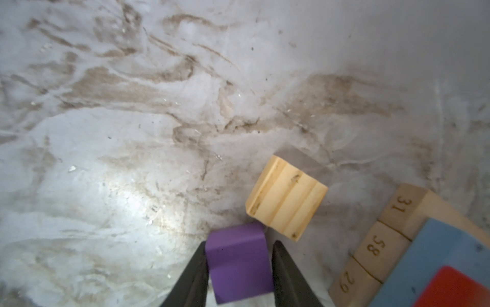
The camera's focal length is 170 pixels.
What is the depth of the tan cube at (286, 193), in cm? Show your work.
Real size ≈ 3.0 cm
Opposite edges: (269, 226), (300, 170)
Apparent size = √((300 - 269)² + (226 - 170)²) = 64 px
Depth = focal length × real size / apparent size = 170 × 3.0 / 64 = 8.0 cm
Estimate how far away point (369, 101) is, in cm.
9.5
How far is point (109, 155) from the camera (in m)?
0.093
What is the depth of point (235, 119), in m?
0.094
